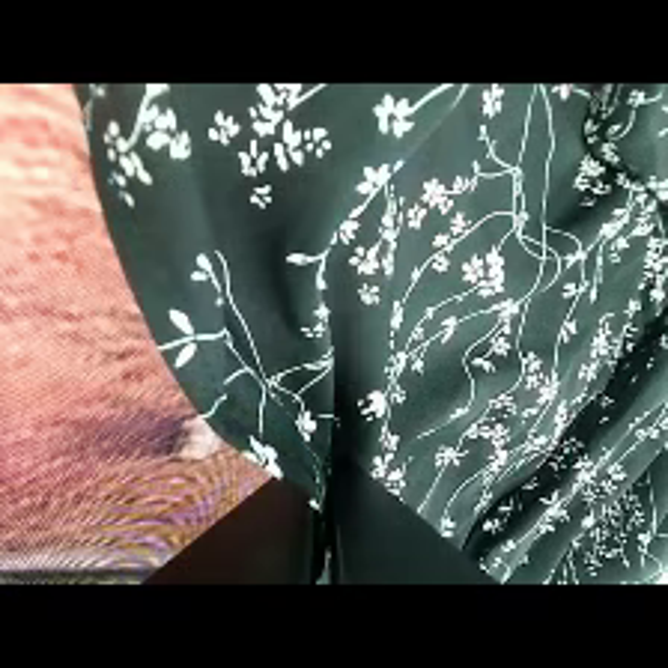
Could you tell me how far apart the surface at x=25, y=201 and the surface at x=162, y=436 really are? 0.06m
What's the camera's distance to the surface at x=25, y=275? 0.12m
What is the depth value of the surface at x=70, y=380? 0.13m
